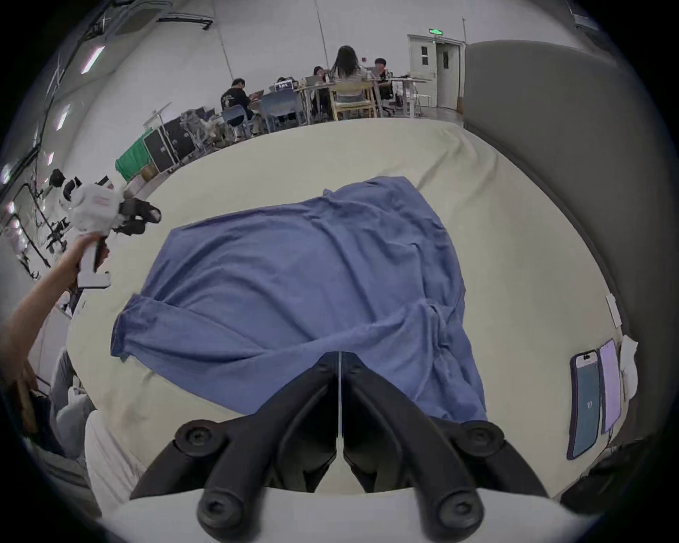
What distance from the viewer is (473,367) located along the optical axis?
17.6cm

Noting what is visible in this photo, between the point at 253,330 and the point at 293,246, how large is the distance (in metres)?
0.14

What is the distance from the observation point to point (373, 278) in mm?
261

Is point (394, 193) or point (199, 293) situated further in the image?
point (394, 193)

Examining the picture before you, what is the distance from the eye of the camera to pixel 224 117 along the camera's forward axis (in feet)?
7.30

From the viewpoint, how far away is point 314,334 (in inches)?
8.98

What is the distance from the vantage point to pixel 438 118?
117.79 inches

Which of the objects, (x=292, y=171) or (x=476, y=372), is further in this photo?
(x=292, y=171)

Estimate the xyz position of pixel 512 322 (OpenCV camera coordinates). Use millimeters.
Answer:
(229, 66, 196)

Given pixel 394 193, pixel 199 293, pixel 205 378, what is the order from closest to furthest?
pixel 205 378 → pixel 199 293 → pixel 394 193

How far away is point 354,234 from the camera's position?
0.31 m

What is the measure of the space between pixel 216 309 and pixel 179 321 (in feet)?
0.27

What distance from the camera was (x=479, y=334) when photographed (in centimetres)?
19.9

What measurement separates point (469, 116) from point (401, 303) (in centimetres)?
111.5

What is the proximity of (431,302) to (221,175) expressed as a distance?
84.0 centimetres

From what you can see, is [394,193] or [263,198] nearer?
[394,193]

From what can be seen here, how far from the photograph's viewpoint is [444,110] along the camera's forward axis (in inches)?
145.18

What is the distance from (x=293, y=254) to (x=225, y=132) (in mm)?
4359

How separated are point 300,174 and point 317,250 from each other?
313 millimetres

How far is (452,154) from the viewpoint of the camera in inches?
19.50

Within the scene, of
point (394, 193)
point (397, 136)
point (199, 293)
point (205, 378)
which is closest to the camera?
point (205, 378)

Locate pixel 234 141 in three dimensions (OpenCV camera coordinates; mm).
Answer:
(-2034, -2545, 3051)

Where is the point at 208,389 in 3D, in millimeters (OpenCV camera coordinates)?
(-170, 153, 197)
